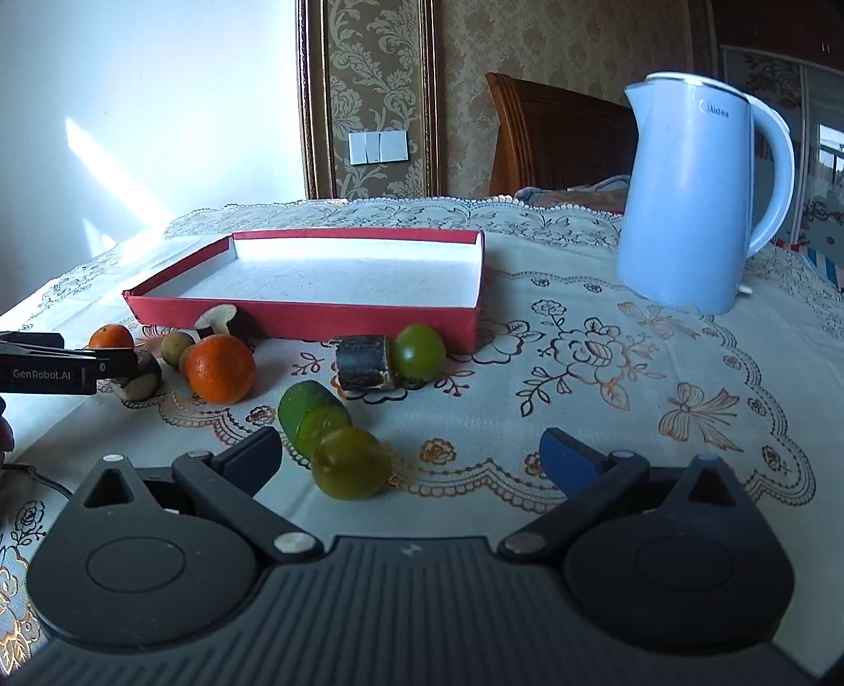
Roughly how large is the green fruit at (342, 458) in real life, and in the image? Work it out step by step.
Actual span ≈ 3.3 cm
Edge pixels: (322, 438), (376, 492)
Span in pixels = √((376 - 322)² + (492 - 438)²) = 76 px
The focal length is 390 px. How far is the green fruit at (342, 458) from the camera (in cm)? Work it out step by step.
Distance = focal length · actual span / span in pixels = 390 · 3.3 / 76 = 16.9 cm
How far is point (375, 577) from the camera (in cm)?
4.9
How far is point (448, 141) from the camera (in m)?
1.145
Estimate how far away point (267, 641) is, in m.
0.035
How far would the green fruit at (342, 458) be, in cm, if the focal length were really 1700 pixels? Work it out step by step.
Distance = focal length · actual span / span in pixels = 1700 · 3.3 / 76 = 73.8 cm
